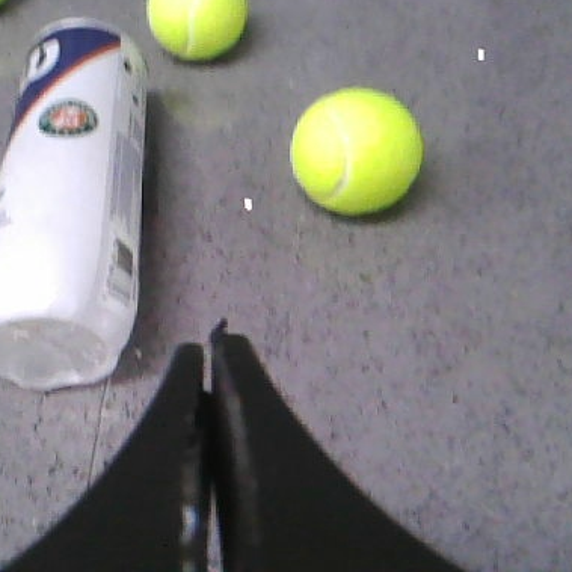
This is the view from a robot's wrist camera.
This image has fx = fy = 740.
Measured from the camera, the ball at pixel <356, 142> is 0.363 metres away.
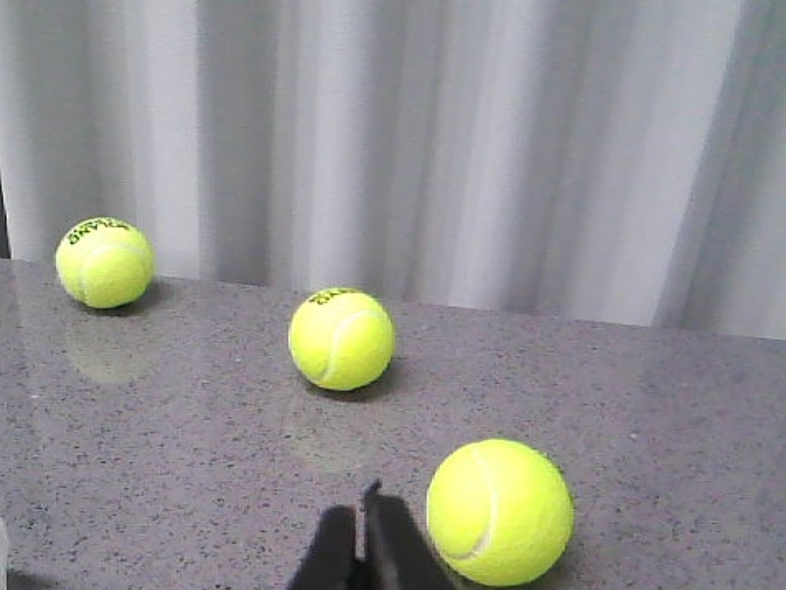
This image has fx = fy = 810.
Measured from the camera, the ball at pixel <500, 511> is 0.353 metres away.
